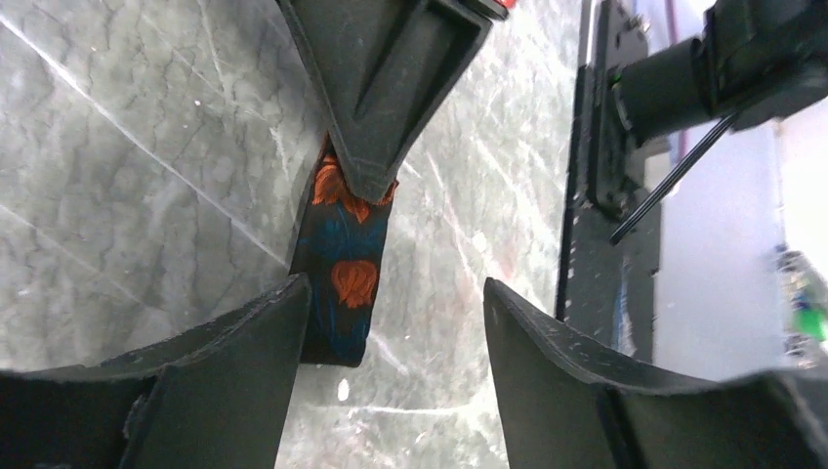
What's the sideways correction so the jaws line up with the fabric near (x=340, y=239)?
0.9 inches left.
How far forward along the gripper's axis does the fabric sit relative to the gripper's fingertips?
About 0.8 inches.
